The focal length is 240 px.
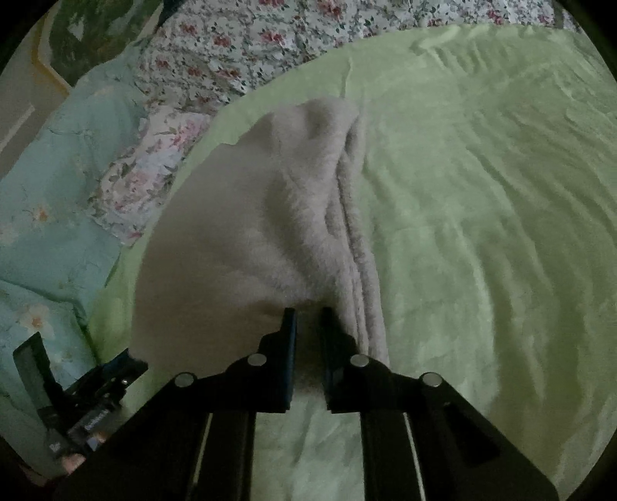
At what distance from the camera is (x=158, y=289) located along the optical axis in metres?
0.180

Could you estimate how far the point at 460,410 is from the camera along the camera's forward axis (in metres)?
0.050

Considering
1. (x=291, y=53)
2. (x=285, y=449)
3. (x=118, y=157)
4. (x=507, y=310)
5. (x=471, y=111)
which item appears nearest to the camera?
(x=507, y=310)

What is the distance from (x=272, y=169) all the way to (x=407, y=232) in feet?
0.351

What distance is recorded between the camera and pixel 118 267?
0.480 metres

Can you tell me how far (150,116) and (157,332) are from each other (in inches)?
25.30

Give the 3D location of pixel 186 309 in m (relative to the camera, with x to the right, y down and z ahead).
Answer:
(-0.088, 0.039, 0.157)

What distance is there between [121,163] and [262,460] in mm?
696

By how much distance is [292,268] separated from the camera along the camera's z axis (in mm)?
129

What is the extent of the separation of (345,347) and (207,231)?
5.36 inches

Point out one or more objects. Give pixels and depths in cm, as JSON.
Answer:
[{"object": "green blanket", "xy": [482, 200], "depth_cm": 12.8}]

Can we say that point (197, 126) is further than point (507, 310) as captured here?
Yes

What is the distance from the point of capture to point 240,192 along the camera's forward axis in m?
0.175

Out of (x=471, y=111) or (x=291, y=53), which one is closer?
(x=471, y=111)

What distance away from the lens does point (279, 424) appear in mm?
126

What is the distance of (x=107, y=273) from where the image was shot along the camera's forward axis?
1.525 ft

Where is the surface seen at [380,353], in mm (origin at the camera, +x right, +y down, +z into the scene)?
(39, 51, 115)

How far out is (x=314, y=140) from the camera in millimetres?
167
